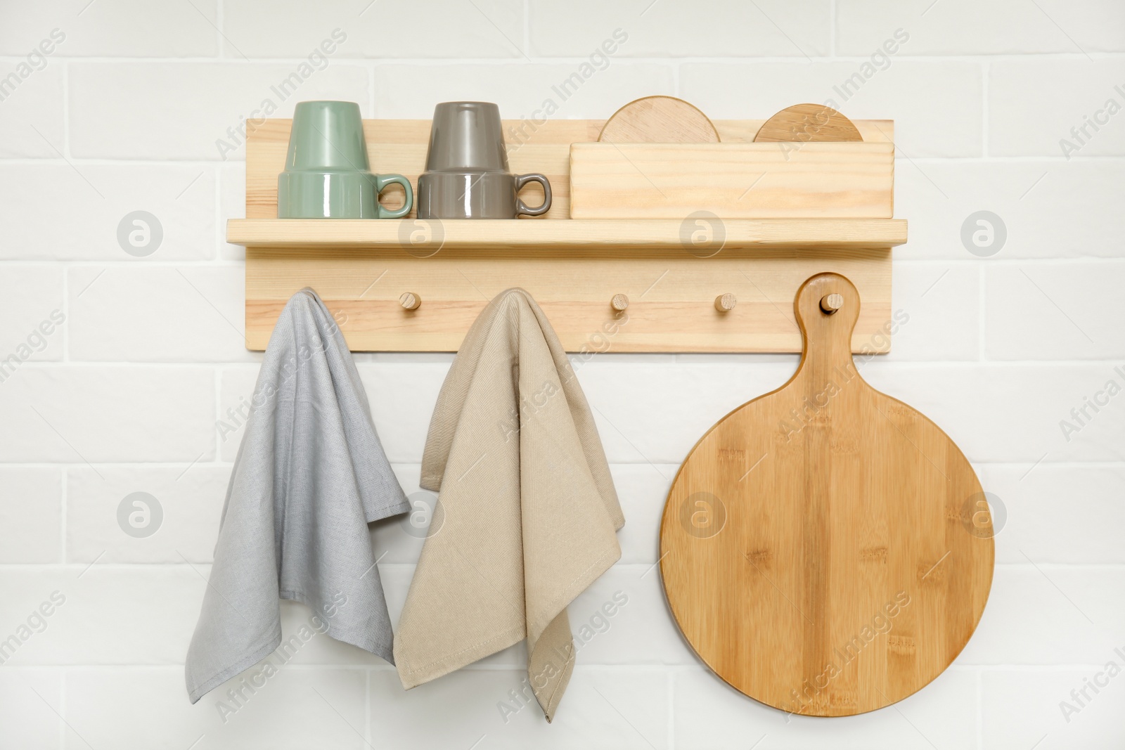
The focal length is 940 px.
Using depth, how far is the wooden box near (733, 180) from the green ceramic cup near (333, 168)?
32.4cm

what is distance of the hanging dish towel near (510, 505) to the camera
74.8cm

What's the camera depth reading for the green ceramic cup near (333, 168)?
75.5cm

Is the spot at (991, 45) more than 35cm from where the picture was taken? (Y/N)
Y

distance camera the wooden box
76.8cm

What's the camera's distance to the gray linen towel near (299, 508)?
77.9cm

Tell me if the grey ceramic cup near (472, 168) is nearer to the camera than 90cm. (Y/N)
Y

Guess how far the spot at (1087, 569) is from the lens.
82.9cm

